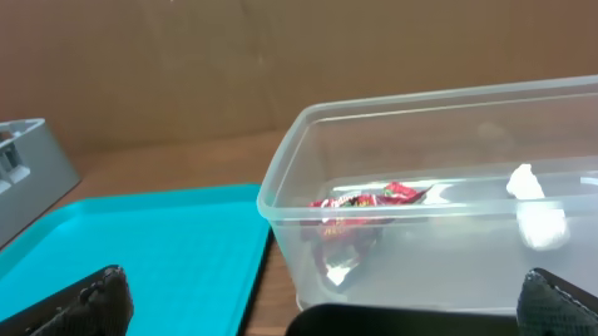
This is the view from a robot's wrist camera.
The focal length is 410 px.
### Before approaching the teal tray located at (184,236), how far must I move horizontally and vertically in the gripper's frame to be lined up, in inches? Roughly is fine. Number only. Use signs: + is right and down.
(-6, 8)

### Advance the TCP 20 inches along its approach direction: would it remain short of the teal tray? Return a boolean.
false

